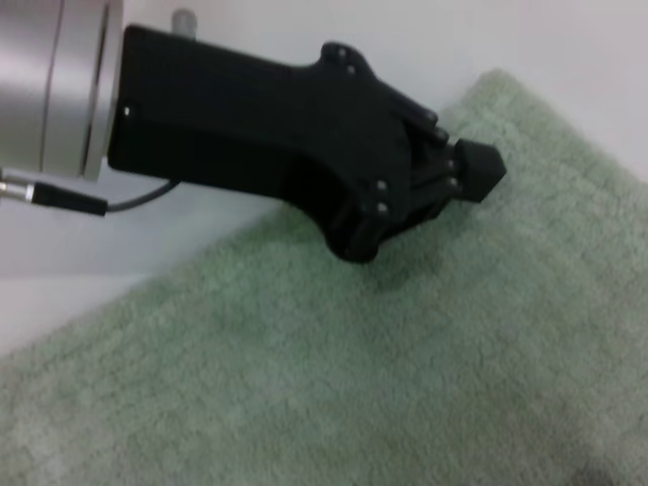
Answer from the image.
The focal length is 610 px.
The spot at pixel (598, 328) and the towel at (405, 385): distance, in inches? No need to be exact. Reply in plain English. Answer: My estimate is 3 in.
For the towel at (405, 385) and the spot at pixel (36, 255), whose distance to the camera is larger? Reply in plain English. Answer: The spot at pixel (36, 255) sits farther back.
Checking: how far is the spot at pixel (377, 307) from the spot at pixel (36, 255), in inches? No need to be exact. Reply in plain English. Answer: Roughly 5 in in a straight line.
